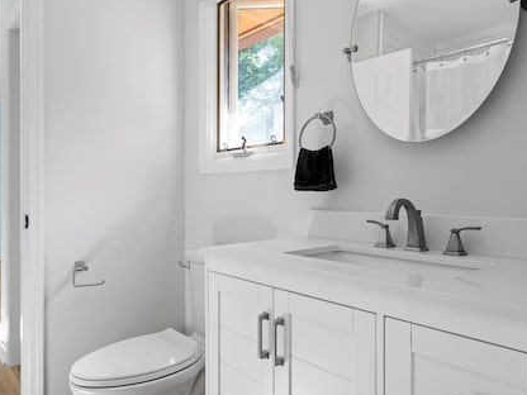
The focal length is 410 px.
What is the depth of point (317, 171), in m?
1.452
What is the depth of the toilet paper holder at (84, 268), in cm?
191.7
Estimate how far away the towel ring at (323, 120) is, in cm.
149.8
